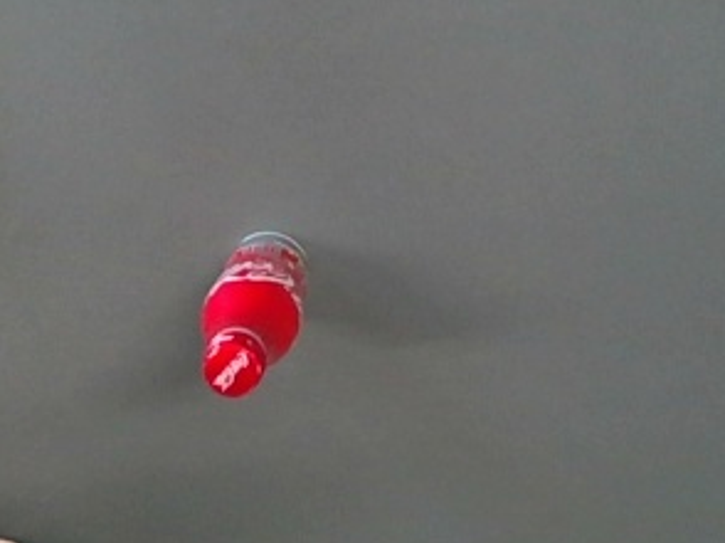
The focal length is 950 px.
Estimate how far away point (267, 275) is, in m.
0.528
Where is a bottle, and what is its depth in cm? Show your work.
Pixel: (252, 307)
Endpoints: (203, 314), (302, 314)
Size in the image = 302 - 203 = 99 px
True size ~ 5.0 cm
Distance from the camera = focal length * true size / size in the image = 950 * 5.0 / 99 = 48.0 cm
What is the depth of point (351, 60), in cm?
58.0
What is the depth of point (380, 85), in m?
0.583
